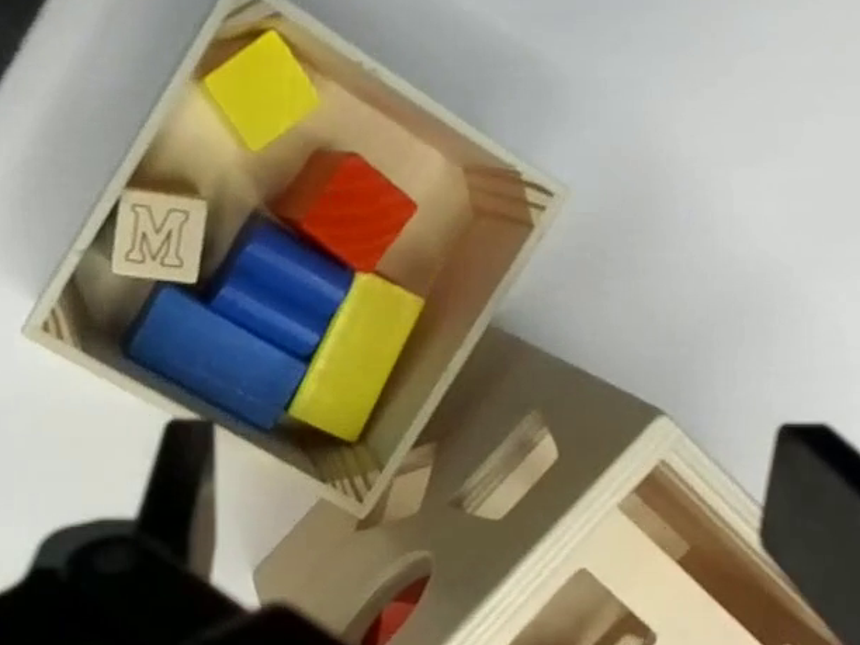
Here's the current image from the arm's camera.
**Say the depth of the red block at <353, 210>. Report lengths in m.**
0.336

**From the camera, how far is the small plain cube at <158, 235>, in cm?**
35.5

